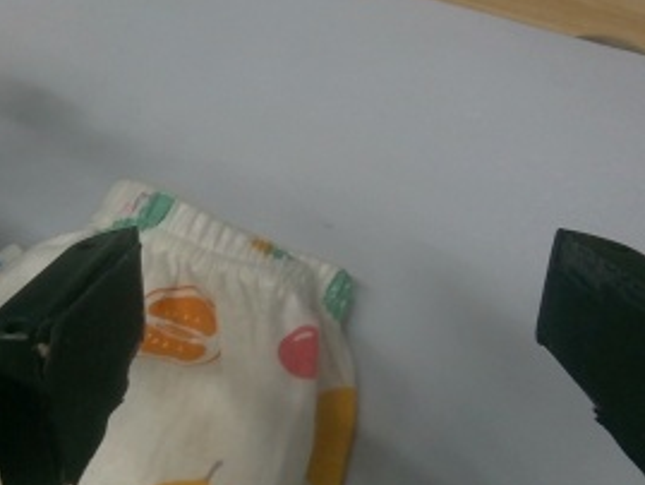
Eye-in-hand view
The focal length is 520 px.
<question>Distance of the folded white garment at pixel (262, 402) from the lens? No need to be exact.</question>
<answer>I'd estimate 14 cm.</answer>
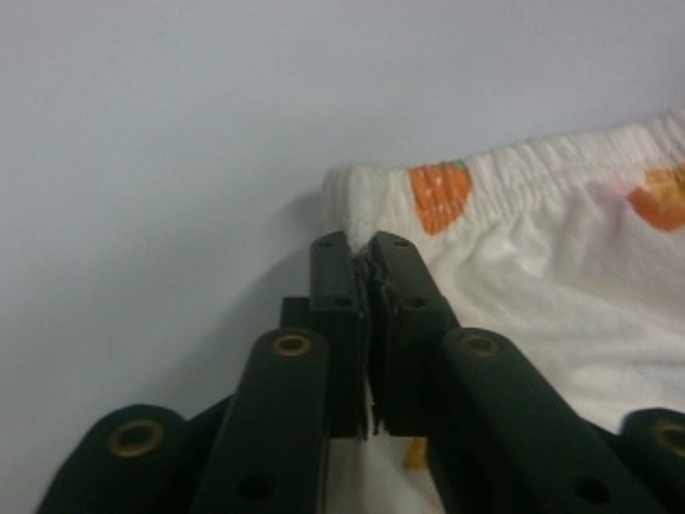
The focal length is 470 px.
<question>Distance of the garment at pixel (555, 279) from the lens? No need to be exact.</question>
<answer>I'd estimate 12 cm.</answer>
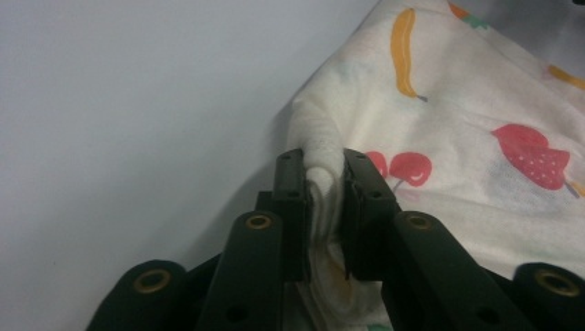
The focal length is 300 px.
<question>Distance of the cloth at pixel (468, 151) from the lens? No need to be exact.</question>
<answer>I'd estimate 10 cm.</answer>
